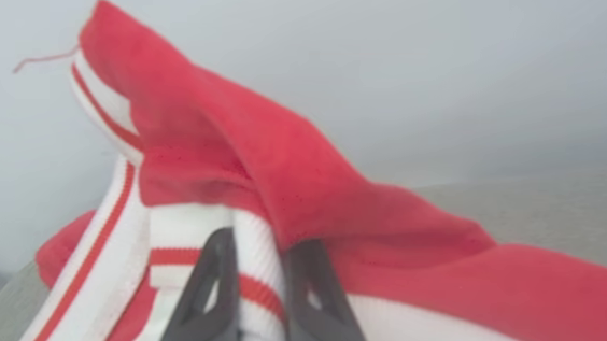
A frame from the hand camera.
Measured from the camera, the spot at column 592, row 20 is 18.6 in away.
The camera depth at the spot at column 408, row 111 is 21.1 in.
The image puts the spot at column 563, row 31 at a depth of 18.9 in.
